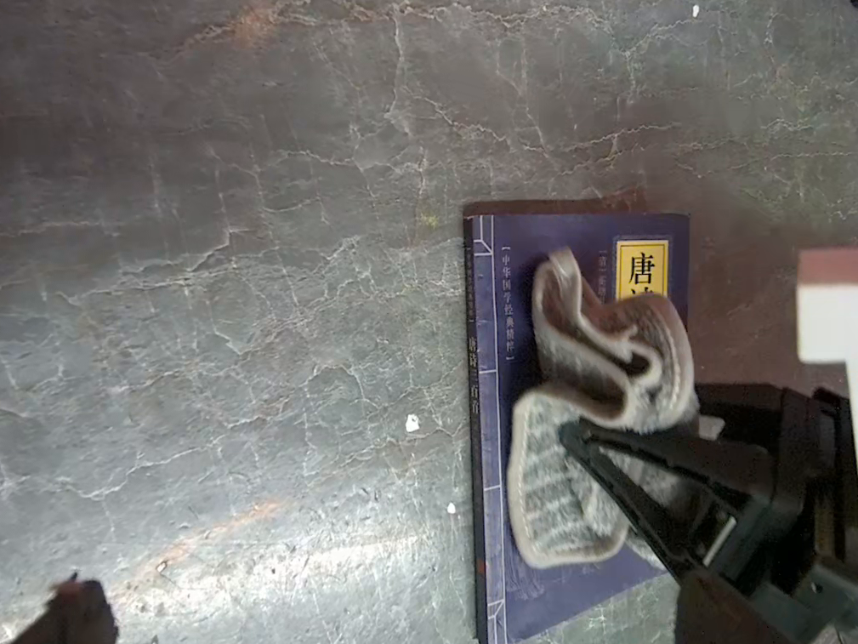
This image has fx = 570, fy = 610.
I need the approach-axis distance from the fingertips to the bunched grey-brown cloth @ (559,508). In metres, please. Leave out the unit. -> 0.136
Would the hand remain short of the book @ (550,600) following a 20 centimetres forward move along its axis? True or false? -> False.
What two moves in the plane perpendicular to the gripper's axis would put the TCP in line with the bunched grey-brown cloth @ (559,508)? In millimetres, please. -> 78 right, 126 down
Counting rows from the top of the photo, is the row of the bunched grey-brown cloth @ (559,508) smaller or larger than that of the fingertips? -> Smaller.
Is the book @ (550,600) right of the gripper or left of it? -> right
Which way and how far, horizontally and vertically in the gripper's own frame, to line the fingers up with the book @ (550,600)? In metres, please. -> 0.075 right, 0.165 down
